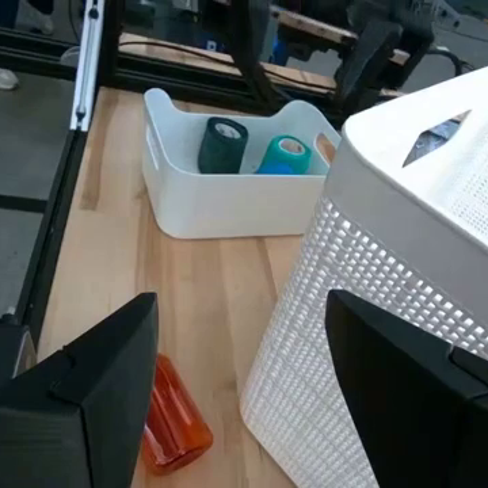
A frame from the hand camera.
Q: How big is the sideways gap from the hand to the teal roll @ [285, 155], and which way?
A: 6.5 cm right
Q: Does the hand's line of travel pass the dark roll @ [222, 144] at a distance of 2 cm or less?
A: yes
